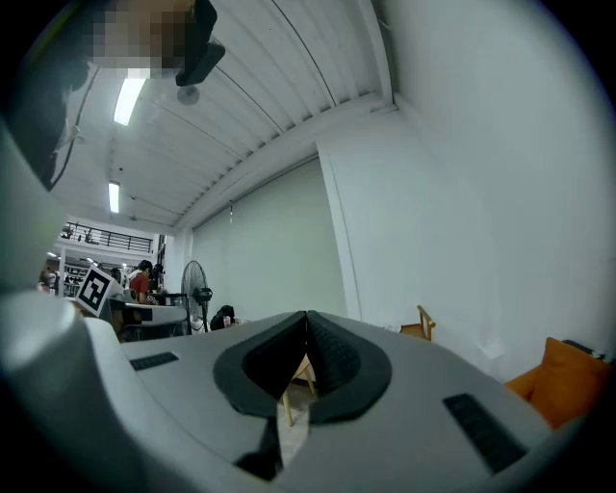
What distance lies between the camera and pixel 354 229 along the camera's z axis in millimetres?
1155

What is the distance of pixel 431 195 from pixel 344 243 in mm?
796

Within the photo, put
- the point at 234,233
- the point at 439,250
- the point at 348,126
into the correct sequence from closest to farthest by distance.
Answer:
the point at 439,250 → the point at 348,126 → the point at 234,233

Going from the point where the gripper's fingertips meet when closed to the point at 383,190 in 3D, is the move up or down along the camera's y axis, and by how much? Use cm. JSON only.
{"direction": "up", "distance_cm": 48.0}

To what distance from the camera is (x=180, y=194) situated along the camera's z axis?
2.19m

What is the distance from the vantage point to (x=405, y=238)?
0.96 meters

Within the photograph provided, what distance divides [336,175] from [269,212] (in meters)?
0.98

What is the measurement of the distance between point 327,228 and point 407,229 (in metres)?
0.73

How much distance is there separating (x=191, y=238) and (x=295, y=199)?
296.6 centimetres

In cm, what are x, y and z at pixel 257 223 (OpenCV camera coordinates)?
(-70.0, -25.1, 192.5)

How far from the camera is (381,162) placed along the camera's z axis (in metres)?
1.11

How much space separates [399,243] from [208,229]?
319.1 cm

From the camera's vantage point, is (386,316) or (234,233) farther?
(234,233)

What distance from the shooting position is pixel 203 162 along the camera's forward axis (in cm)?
174.0

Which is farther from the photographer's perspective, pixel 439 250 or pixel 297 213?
pixel 297 213

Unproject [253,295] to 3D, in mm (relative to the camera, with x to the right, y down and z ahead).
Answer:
(-721, 693, 1783)

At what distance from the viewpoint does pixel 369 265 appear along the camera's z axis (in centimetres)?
106.3

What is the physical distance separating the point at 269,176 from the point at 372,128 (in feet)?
4.72

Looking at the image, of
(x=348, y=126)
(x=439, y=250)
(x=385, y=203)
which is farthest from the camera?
(x=348, y=126)

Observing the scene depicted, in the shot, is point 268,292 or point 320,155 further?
point 268,292

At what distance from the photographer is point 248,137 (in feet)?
5.18

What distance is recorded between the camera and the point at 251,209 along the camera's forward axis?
2034 millimetres

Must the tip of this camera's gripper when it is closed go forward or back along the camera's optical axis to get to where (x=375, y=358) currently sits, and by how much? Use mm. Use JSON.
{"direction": "back", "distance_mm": 57}

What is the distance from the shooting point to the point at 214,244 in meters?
2.44

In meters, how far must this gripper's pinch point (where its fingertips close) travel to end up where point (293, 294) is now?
1.51

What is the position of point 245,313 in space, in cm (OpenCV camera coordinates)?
(-87.1, 99.0, 182.0)

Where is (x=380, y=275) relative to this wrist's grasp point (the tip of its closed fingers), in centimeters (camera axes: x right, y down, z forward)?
(54.5, 19.9, 90.6)
